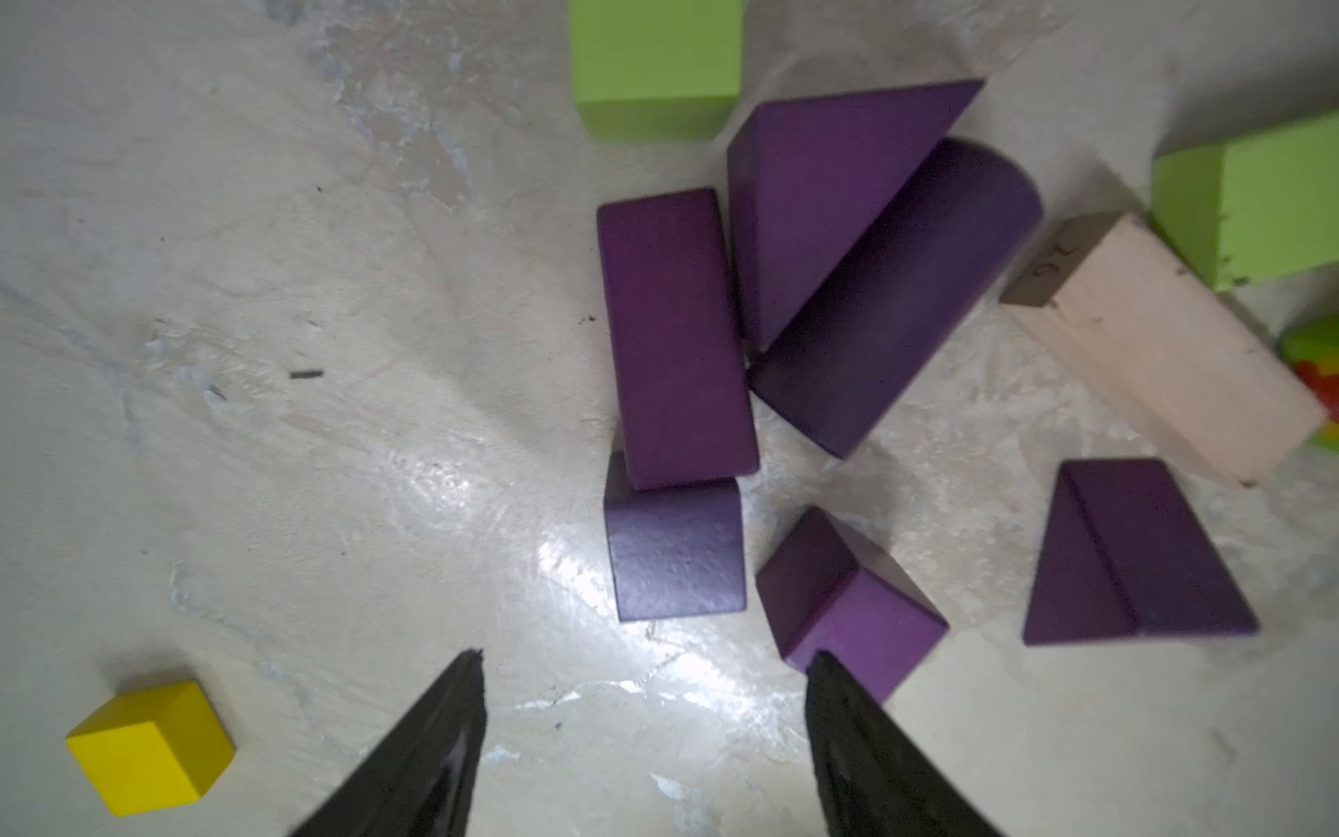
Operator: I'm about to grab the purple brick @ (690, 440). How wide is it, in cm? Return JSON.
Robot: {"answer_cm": 2.8}
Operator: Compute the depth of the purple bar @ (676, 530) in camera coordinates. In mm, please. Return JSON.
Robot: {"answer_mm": 103}
